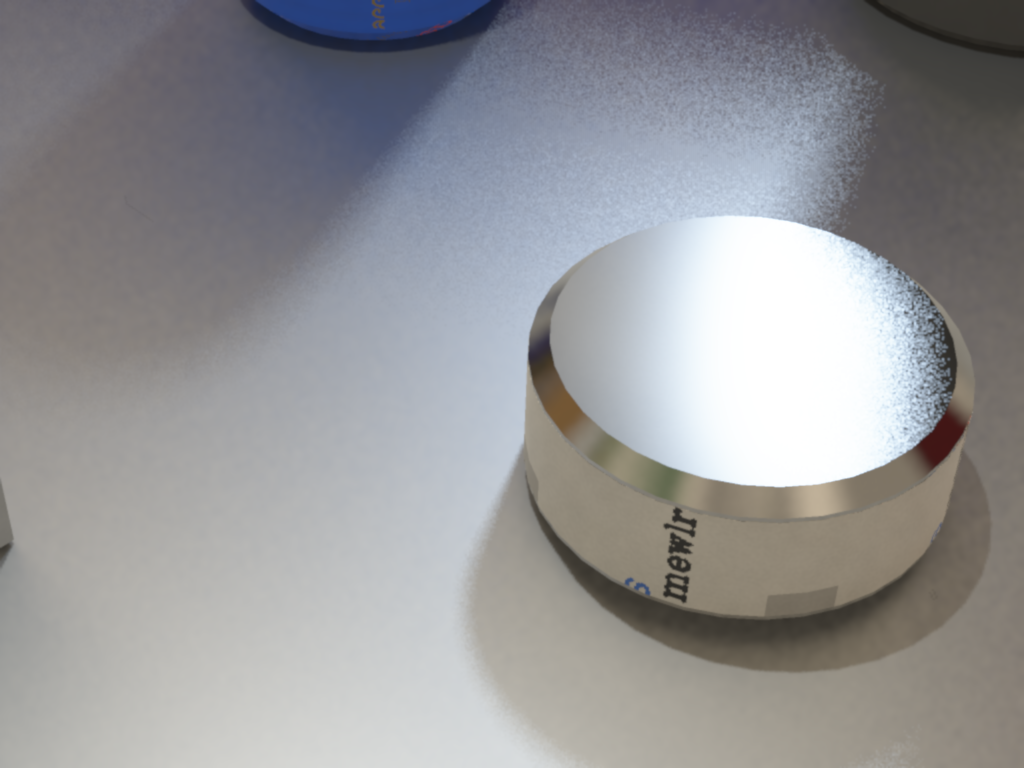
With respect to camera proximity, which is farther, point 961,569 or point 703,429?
point 961,569

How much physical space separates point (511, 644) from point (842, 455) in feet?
0.228

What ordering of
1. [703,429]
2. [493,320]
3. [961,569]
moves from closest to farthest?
[703,429] < [961,569] < [493,320]

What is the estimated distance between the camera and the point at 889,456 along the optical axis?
1.132ft

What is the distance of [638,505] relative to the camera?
13.62 inches

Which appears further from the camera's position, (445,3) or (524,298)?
(445,3)

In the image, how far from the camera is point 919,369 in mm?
362

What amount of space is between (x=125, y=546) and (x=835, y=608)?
0.443ft

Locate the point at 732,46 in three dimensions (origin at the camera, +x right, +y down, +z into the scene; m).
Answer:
(0.058, -0.088, 0.506)

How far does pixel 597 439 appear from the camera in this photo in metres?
0.348

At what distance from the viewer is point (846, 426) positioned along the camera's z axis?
35.0 cm

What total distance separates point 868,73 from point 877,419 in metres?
0.171

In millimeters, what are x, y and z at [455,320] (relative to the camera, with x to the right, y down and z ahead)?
(-12, -14, 423)

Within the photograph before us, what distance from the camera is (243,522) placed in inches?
14.84

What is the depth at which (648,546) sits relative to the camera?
351 mm

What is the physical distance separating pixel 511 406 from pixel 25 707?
0.117 metres

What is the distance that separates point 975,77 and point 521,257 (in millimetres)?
140

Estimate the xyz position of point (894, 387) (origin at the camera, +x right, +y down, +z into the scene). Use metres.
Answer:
(0.071, 0.001, 0.358)

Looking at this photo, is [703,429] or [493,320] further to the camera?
[493,320]

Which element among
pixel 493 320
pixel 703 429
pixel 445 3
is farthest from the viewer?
pixel 445 3

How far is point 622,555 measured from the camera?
35.7cm

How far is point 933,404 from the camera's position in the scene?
1.165 feet

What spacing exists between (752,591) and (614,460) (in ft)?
0.116
